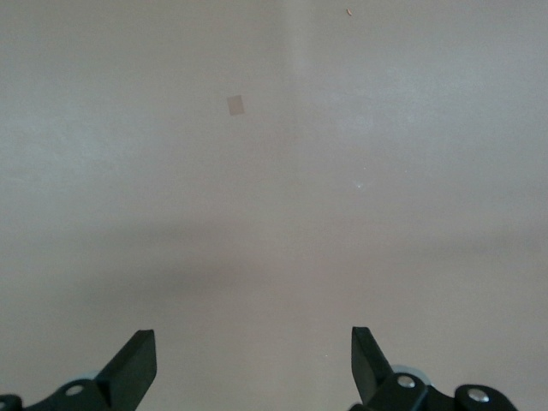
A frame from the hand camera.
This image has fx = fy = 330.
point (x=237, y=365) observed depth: 0.614m.
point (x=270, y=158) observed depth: 0.556m.
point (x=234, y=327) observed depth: 0.603m.
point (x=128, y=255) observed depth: 0.581m.
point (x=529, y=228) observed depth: 0.577m.
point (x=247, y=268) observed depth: 0.586m.
